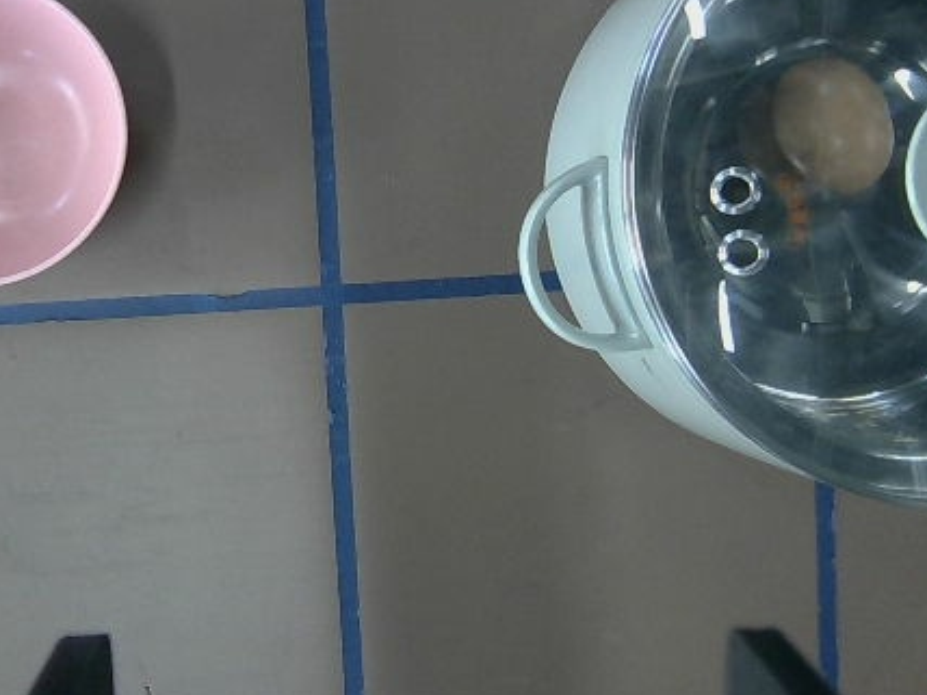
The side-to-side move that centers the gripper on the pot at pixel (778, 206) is 176mm right.
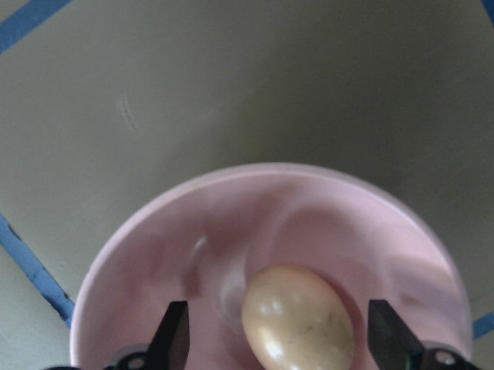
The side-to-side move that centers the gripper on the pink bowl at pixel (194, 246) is 39mm left.
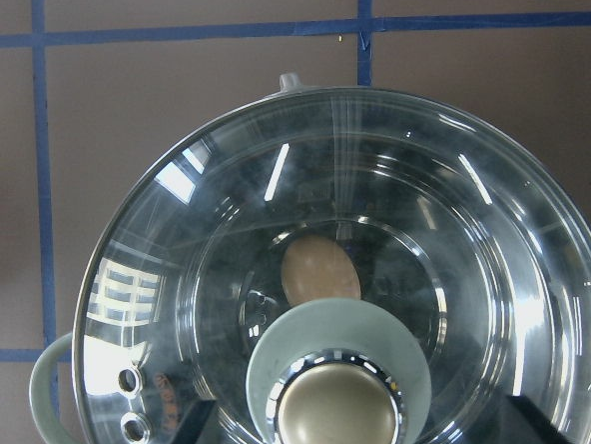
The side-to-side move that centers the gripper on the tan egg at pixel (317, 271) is 15mm left.
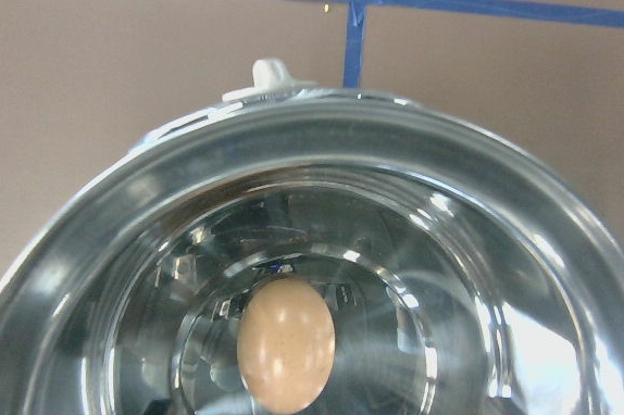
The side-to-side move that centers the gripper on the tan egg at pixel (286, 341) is 13mm left.
